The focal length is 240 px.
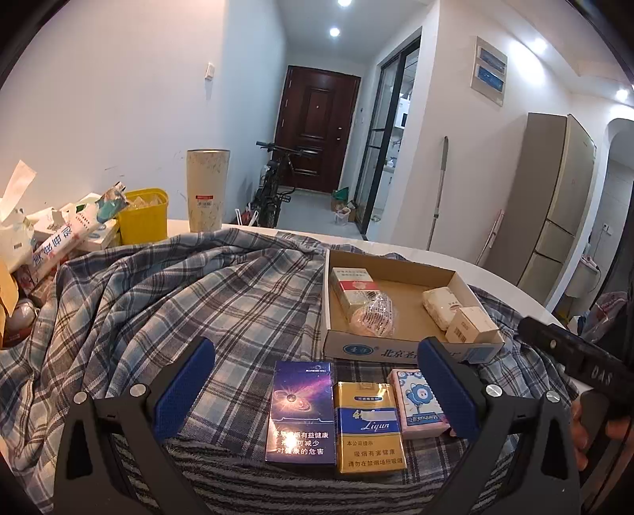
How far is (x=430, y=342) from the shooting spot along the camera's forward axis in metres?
0.095

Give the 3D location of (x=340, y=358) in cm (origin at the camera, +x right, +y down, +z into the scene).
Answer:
(2.6, 9.6, 24.5)

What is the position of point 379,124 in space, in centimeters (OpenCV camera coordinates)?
(72.7, -164.9, 241.2)

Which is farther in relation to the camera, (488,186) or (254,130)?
(254,130)

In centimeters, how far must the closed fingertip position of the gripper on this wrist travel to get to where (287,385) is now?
8.8

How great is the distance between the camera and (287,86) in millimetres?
3165

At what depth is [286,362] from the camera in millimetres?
207

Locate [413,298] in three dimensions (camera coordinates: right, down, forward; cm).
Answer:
(15.6, 4.9, 36.8)

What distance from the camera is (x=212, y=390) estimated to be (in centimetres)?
18.4

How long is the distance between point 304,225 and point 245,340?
2486 millimetres

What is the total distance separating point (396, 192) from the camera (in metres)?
1.637

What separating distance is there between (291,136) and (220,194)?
149.81 inches

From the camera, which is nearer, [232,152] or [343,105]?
[232,152]

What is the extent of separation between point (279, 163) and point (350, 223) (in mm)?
1225

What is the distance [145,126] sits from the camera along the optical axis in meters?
0.589

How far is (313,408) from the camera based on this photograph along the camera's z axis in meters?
0.167

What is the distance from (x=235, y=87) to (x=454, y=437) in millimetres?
1985

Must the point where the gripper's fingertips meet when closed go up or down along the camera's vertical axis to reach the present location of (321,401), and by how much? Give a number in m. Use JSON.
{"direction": "down", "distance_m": 0.072}

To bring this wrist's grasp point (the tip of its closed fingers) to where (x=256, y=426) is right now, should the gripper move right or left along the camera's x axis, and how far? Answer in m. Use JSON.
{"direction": "left", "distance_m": 0.049}

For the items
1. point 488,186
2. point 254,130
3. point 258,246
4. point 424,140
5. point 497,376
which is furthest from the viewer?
point 254,130

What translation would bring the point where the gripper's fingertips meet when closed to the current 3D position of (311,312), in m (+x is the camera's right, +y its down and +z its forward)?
(-0.006, 0.023, 0.173)

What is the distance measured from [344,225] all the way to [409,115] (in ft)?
5.411

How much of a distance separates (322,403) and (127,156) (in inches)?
34.23

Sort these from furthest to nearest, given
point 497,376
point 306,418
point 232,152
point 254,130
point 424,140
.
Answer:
point 254,130, point 232,152, point 424,140, point 497,376, point 306,418

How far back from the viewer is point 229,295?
0.306 metres

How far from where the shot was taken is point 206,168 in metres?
0.362

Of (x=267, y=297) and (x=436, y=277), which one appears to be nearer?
(x=267, y=297)
